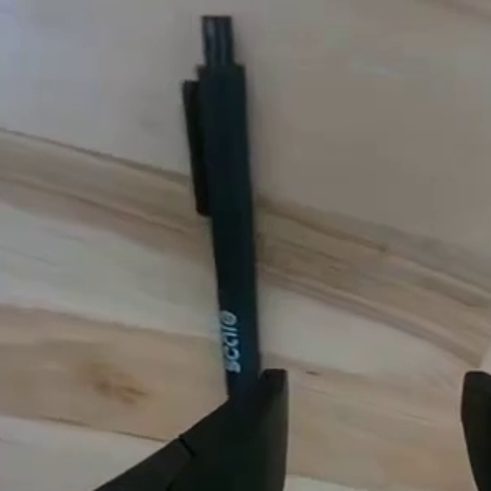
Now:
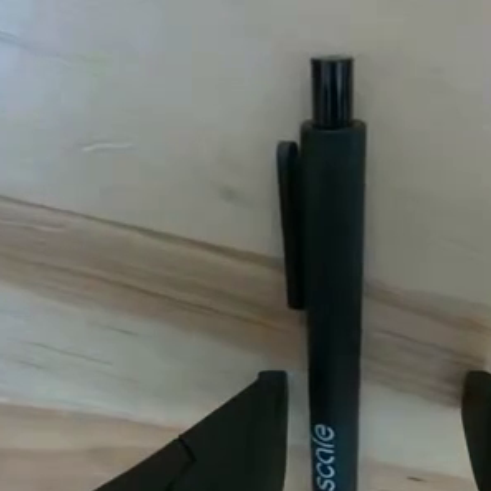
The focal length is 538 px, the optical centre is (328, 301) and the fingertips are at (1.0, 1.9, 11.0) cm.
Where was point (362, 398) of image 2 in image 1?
[259, 297]
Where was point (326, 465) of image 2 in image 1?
[231, 347]
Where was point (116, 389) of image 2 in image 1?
[67, 287]
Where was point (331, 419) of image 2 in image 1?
[233, 308]
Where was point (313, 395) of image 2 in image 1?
[216, 287]
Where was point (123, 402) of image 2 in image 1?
[72, 299]
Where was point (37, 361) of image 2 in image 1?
[4, 262]
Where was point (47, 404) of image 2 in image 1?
[11, 301]
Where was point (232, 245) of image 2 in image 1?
[151, 164]
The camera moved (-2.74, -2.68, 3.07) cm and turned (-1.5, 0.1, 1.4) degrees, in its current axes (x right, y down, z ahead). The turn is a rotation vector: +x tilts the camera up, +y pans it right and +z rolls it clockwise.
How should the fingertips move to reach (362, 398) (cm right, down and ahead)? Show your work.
Match in image 1: (259, 297)
Lens distortion: small
Without the rotation = (259, 297) rotated by (1.5, -0.1, -1.4) degrees = (258, 285)
Disparity in y = 285 - 398 = -113 px
Pixels from centre = 285 - 301 = -16 px
Depth = (focal length × move down - pixels from centre × move ahead) / disparity = (538 × (-2.68) - (-16) × 3.07) / (-113) = (-1441.84 - (-49.12)) / (-113) = -1392.72 / (-113) = 12.3 cm
Right of the camera = (x - centre x) × depth / focal length = (362 - 328) × 12.3 / 538 = 0.8 cm
Down from the camera = (y - centre y) × depth / focal length = (398 - 301) × 12.3 / 538 = 2.2 cm
Offset = (right, down, depth) - fingertips = (0.8, 2.2, 12.3) - (1.0, 1.9, 11.0) = (-0.2, 0.3, 1.3) cm
Between the fingers? maybe
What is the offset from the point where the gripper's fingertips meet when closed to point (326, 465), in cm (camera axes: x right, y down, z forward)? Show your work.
Match in image 1: (231, 347)
Lens distortion: small
Without the rotation = (231, 347) rotated by (1.5, -0.1, -1.4) degrees = (231, 335)
Disparity in y = 335 - 465 = -130 px
Pixels from centre = 335 - 301 = 34 px
Depth = (focal length × move down - pixels from centre × move ahead) / disparity = (538 × (-2.68) - 34 × 3.07) / (-130) = (-1441.84 - 104.38) / (-130) = -1546.22 / (-130) = 11.9 cm
Right of the camera = (x - centre x) × depth / focal length = (326 - 328) × 11.9 / 538 = 0.0 cm
Down from the camera = (y - centre y) × depth / focal length = (465 - 301) × 11.9 / 538 = 3.6 cm
Offset = (right, down, depth) - fingertips = (0.0, 3.6, 11.9) - (1.0, 1.9, 11.0) = (-1.0, 1.7, 0.9) cm
Between the fingers? no
